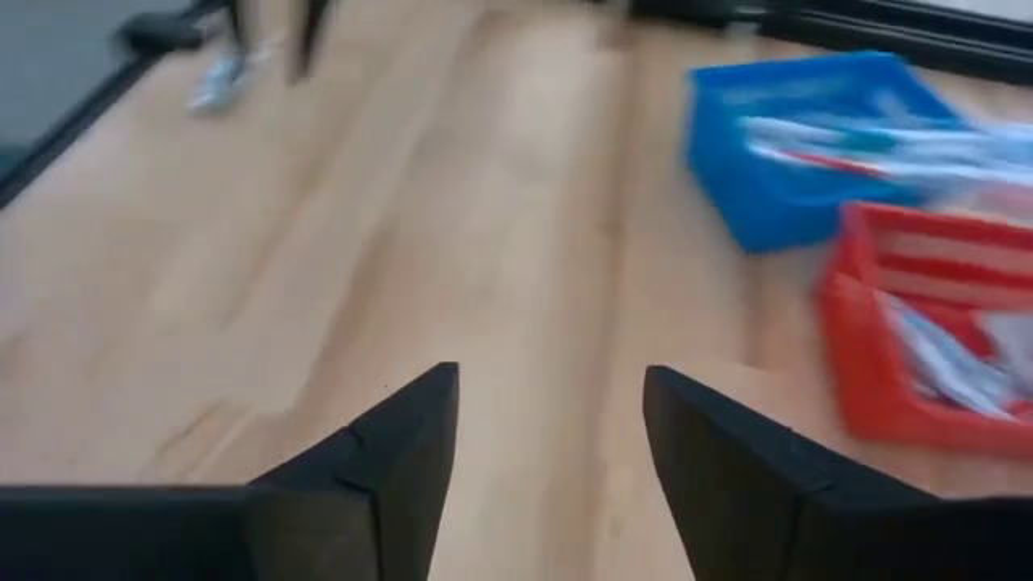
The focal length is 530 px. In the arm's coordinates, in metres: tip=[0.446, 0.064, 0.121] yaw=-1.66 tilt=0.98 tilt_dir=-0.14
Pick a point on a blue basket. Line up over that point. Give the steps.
Blue basket: at (815, 144)
Where the gripper would land: (511, 526)
Error right in the picture ≈ 0.171 m
Error up in the picture ≈ 0.198 m
Picture right, in the arm's axes = (cos(yaw), sin(yaw)) = (cos(-1.66), sin(-1.66)) = (-0.089, -0.996)
Picture up, in the arm's axes = (-sin(yaw), cos(yaw)) = (0.996, -0.089)
Move = error right × picture right + error up × picture up = 0.171 × (-0.089, -0.996) + 0.198 × (0.996, -0.089) = (0.182, -0.188) m
Target = tip + move = (0.446, 0.064) + (0.182, -0.188) = (0.628, -0.124) m
Length of the move = √(0.182² + (-0.188)²) = 0.262 m
Lined up already (within 0.02 m)? 0.262 ≥ 0.02, so no
